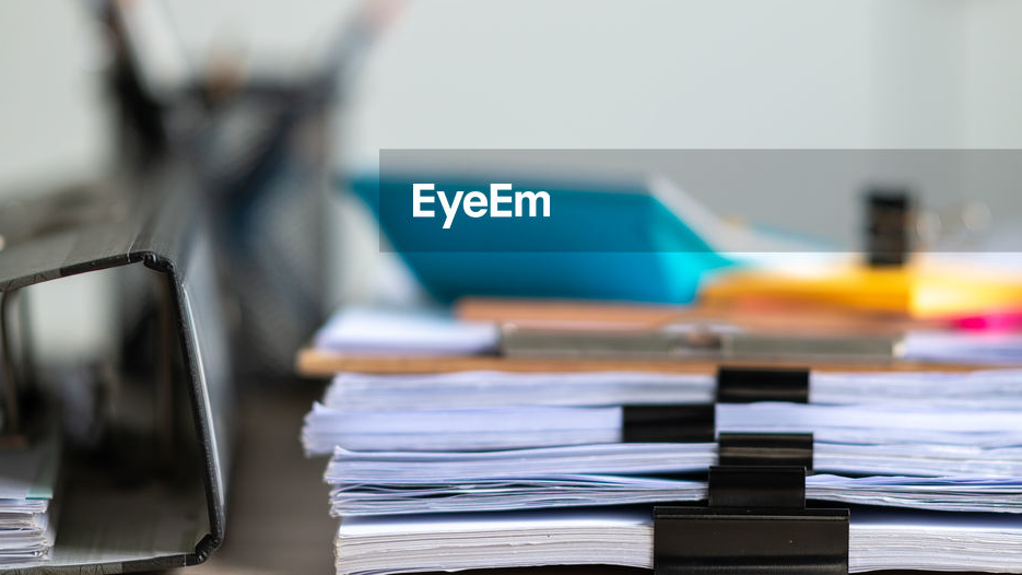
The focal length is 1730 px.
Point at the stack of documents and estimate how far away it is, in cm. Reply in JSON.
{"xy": [603, 483], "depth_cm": 44.7}
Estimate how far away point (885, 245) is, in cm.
56.7
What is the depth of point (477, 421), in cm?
45.2
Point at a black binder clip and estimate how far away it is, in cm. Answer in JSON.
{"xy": [753, 526], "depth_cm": 44.3}
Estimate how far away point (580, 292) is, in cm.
51.4
